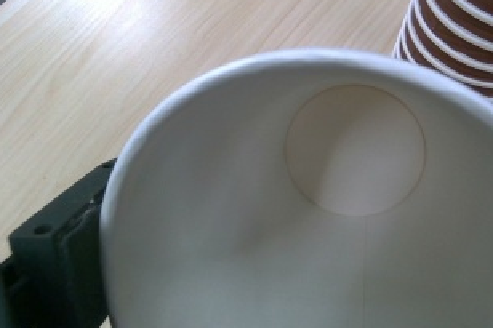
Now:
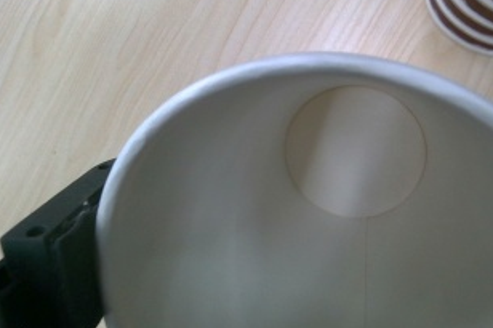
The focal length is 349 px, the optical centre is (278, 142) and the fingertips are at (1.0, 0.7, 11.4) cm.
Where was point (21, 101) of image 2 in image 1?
[25, 129]
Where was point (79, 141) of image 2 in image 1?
[71, 169]
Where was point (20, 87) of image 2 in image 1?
[27, 117]
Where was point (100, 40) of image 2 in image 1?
[112, 85]
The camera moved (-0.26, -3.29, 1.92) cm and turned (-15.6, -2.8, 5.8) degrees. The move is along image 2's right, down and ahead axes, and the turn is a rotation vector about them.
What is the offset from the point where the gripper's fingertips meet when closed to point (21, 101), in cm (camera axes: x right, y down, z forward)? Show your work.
Match in image 1: (25, 129)
Lens distortion: small
Without the rotation = (25, 129) rotated by (15.6, 2.8, -5.8) degrees = (37, 58)
Disparity in y = 58 − 101 = -43 px
Pixels from centre = 58 − 142 = -84 px
Depth = (focal length × move down − pixels from centre × move ahead) / disparity = (349 × (-3.29) − (-84) × 1.92) / (-43) = (-1148.21 − (-161.28)) / (-43) = -986.93 / (-43) = 23.0 cm
Right of the camera ≈ -17.2 cm
Down from the camera ≈ -2.8 cm
Offset = (right, down, depth) − fingertips = (-17.2, -2.8, 23.0) − (1.0, 0.7, 11.4) = (-18.2, -3.5, 11.6) cm
Is that point where the fingertips would close? no
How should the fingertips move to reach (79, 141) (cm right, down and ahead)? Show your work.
Match in image 1: (71, 169)
Lens distortion: small
Without the rotation = (71, 169) rotated by (15.6, 2.8, -5.8) degrees = (91, 94)
Disparity in y = 94 − 141 = -47 px
Pixels from centre = 94 − 142 = -48 px
Depth = (focal length × move down − pixels from centre × move ahead) / disparity = (349 × (-3.29) − (-48) × 1.92) / (-47) = (-1148.21 − (-92.16)) / (-47) = -1056.05 / (-47) = 22.5 cm
Right of the camera = (x − centre x) × depth / focal length = (79 − 278) × 22.5 / 349 = -12.8 cm
Down from the camera = (y − centre y) × depth / focal length = (141 − 142) × 22.5 / 349 = -0.1 cm
Offset = (right, down, depth) − fingertips = (-12.8, -0.1, 22.5) − (1.0, 0.7, 11.4) = (-13.8, -0.8, 11.1) cm
Is that point where the fingertips would close? no
